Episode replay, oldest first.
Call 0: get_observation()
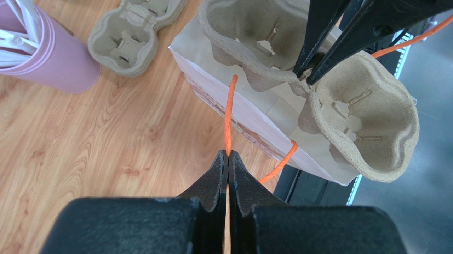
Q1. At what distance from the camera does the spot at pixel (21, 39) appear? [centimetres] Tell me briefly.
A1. 34.0 cm, roughly.

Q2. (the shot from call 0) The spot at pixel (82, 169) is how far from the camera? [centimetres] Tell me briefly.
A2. Close to 45.2 cm.

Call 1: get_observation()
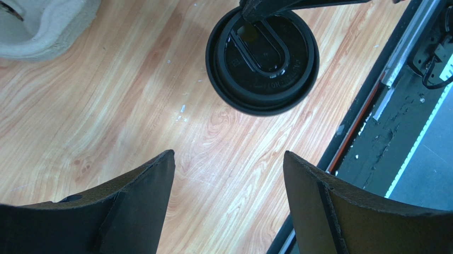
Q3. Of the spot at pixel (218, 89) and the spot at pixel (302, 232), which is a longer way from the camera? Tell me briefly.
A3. The spot at pixel (218, 89) is further away.

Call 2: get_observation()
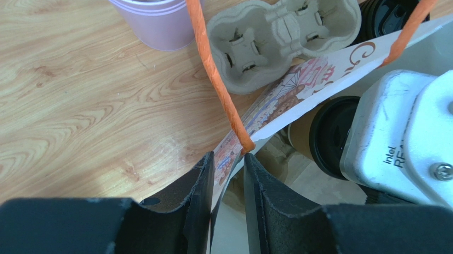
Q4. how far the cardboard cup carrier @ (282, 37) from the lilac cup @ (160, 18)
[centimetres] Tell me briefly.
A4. roughly 15.5 cm

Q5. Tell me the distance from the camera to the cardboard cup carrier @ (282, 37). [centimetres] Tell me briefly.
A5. I'd estimate 29.2 cm.

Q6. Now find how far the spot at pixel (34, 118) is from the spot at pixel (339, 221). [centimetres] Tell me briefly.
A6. The distance is about 40.6 cm.

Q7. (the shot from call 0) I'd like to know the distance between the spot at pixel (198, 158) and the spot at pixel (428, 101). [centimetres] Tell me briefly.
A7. Approximately 52.6 cm.

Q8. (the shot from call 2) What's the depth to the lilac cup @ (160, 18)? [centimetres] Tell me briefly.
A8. About 21.1 cm.

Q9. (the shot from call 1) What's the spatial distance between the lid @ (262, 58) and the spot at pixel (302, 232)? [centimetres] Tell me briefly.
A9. Around 12.0 cm, point to point.

